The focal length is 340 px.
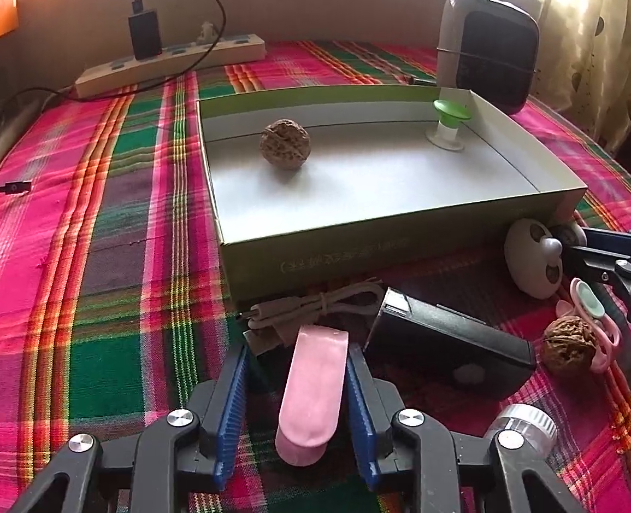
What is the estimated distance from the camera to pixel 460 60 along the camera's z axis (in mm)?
282

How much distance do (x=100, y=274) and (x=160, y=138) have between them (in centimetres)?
13.8

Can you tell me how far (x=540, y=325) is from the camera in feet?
0.477

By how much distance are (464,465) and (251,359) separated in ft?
0.292

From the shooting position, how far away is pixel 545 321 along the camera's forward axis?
0.147 m

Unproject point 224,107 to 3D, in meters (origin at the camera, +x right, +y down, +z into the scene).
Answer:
(-0.063, -0.105, 0.215)

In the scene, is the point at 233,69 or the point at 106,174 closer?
the point at 106,174

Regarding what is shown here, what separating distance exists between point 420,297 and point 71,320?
0.168 m

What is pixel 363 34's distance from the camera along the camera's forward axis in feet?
1.665

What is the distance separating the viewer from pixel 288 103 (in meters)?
0.229

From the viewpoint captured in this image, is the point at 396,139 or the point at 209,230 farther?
the point at 396,139

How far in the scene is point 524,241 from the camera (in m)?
0.155

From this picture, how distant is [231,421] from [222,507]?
0.042 metres

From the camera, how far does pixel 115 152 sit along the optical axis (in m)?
0.225

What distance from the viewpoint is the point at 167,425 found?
0.071 meters

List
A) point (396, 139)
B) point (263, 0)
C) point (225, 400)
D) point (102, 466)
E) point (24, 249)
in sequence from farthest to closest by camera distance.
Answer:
point (263, 0) > point (396, 139) > point (24, 249) > point (225, 400) > point (102, 466)

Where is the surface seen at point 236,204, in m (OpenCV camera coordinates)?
(-0.044, -0.029, 0.184)
